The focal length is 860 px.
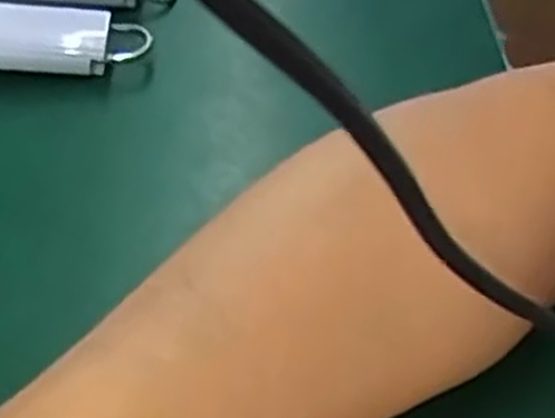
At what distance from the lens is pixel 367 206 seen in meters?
0.254

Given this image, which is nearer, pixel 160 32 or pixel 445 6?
pixel 160 32

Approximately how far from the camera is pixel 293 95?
46.2cm

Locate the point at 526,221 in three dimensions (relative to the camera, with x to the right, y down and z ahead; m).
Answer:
(0.081, 0.004, 0.282)

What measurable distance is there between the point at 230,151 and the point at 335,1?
21.7 cm

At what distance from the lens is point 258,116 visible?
1.484 feet

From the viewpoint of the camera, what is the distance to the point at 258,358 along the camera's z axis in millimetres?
215

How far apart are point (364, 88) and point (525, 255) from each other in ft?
1.248

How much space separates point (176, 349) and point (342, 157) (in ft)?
0.294

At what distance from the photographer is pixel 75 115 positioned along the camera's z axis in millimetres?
482

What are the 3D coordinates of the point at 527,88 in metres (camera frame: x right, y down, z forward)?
(0.087, -0.042, 0.296)

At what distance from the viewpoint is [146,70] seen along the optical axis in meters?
0.486

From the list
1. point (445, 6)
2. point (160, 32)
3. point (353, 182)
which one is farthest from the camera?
point (445, 6)

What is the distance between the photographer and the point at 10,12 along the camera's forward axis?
1.513 ft

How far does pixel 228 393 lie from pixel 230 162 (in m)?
0.240

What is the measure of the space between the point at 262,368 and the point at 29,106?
311 millimetres

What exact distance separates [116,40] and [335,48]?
213 millimetres

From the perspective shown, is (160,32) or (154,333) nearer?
(154,333)

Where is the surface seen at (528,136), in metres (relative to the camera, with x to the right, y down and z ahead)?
(0.083, -0.024, 0.283)

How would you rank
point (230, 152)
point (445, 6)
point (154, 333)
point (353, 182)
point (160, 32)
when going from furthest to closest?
1. point (445, 6)
2. point (160, 32)
3. point (230, 152)
4. point (353, 182)
5. point (154, 333)

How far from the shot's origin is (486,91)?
0.967ft

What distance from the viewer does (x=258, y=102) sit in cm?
46.1

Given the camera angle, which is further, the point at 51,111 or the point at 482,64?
the point at 482,64
